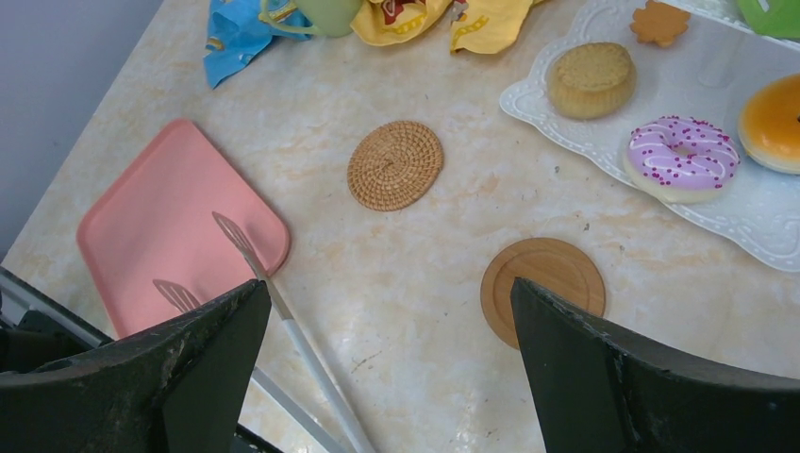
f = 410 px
### Starting at the camera, which would the arm touch after the longer straight move, the pale green mug or the purple-iced donut?
The pale green mug.

### If a printer prints this photo starting from its bottom edge, which of the pale green mug or the purple-iced donut gets printed first?
The purple-iced donut.

### If the camera's view of one object were obstructed by the other after lining them up, which would be doing the obstructing, the pale green mug or the purple-iced donut?
The purple-iced donut.

### If columns are counted from the image's left edge, is the purple-iced donut's column number minus the pale green mug's positive or negative?
Positive.

### Suppose the image were accidentally flipped top-to-bottom. On which side of centre would the purple-iced donut then be, right or left?
Right.

### Taking the top-left corner as the origin, which would have the maximum y pixel coordinate, the purple-iced donut or the pale green mug?
The purple-iced donut.

